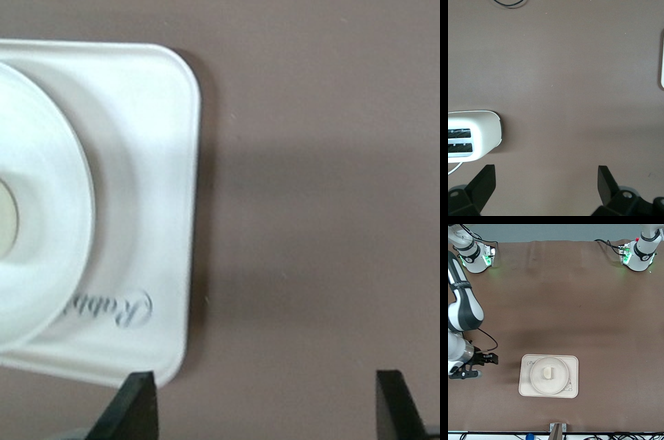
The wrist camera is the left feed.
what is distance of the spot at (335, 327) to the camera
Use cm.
32.1 cm

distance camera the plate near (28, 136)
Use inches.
14.9 in

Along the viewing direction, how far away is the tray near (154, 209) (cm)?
35.2 cm

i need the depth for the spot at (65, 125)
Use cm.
36.0 cm

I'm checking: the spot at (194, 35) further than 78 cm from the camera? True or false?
False

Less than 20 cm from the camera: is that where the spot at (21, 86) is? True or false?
False

